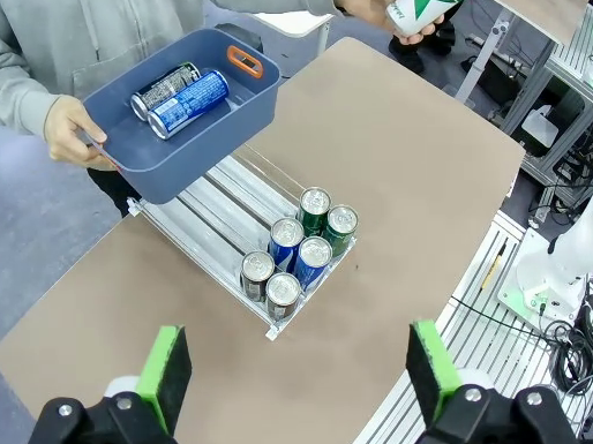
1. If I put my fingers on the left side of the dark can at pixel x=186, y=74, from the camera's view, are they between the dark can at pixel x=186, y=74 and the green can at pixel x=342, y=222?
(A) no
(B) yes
A
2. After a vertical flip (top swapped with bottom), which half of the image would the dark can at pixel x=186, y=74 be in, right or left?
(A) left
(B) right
A
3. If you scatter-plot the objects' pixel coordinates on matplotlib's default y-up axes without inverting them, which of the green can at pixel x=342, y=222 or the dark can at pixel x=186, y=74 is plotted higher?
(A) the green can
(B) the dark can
A
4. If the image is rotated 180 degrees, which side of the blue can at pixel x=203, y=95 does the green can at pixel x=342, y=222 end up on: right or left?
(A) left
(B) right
A
